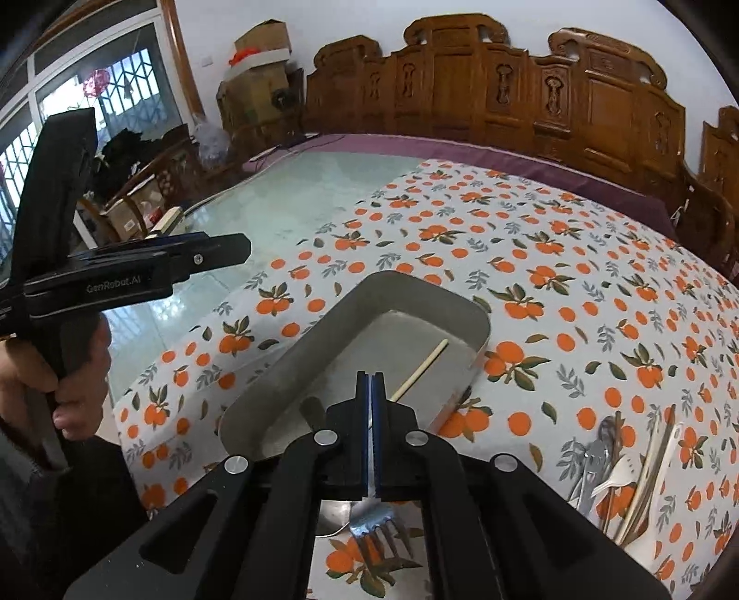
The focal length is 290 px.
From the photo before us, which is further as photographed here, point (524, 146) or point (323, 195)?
point (524, 146)

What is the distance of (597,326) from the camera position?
235 mm

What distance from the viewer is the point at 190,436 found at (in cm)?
22.7

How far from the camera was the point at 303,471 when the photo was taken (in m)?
0.065

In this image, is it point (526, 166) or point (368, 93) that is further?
point (368, 93)

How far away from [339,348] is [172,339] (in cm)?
26.2

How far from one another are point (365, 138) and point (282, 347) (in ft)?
4.556

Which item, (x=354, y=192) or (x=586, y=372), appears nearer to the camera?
(x=586, y=372)

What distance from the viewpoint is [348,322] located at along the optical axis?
0.863ft

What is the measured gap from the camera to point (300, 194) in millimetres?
589

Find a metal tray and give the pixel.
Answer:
(295, 350)

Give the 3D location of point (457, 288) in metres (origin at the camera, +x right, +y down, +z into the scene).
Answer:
(0.099, -0.025, 0.303)

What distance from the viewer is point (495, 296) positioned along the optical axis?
0.290m

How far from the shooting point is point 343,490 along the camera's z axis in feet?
0.217

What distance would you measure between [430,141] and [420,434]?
1.329 meters

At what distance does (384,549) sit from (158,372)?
0.329 meters

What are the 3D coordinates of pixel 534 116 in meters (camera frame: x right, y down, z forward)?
(0.669, -0.784, 0.793)

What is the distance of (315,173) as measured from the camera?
0.668m
